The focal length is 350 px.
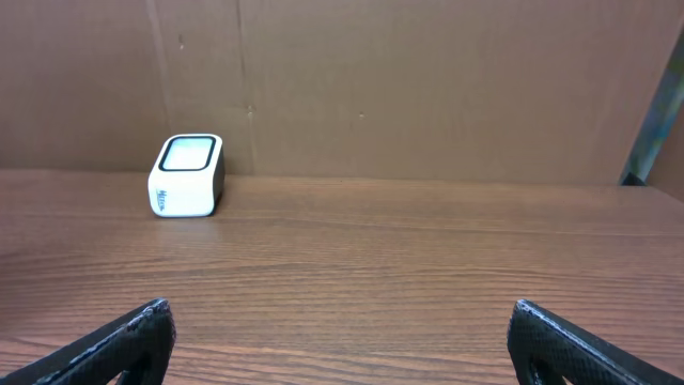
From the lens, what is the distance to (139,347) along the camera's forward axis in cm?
8.0

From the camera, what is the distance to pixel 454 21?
1.734ft

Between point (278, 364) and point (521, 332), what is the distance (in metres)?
0.25

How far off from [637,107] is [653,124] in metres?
0.05

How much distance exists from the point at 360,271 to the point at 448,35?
0.39m

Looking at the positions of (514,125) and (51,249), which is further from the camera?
(514,125)

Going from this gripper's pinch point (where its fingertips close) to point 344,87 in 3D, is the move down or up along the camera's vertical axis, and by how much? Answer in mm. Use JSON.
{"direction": "up", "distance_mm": 208}

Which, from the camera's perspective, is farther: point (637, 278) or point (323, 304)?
point (637, 278)

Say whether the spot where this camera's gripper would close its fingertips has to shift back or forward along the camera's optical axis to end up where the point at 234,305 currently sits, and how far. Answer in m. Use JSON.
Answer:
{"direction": "forward", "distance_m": 0.252}

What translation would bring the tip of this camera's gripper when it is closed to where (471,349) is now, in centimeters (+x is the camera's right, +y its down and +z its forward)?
(11.7, 10.4, 20.8)

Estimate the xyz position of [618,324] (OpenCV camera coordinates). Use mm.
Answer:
(271, 129, 333)

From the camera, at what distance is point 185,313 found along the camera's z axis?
33.5 centimetres

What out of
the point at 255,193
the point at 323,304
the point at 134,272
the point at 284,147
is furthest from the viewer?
the point at 284,147

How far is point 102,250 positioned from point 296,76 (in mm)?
376

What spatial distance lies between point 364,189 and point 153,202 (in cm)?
32.7

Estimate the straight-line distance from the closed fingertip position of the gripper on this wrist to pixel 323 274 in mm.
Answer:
305

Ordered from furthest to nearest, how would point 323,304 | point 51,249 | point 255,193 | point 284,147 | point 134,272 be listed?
point 284,147, point 255,193, point 51,249, point 134,272, point 323,304

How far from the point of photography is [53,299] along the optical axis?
1.145 ft

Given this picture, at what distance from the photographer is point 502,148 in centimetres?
61.1

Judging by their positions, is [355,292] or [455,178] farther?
[455,178]

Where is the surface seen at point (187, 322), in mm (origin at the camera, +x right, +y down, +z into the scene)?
(-143, 124, 326)

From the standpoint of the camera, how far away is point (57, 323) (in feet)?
1.06

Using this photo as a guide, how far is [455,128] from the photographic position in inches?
23.59

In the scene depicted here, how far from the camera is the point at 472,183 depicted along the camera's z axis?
0.63 m

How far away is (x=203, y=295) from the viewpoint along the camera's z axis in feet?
1.18

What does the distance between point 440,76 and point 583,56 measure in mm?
221

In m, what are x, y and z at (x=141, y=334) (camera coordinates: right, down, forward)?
(-0.047, 0.034, 0.081)
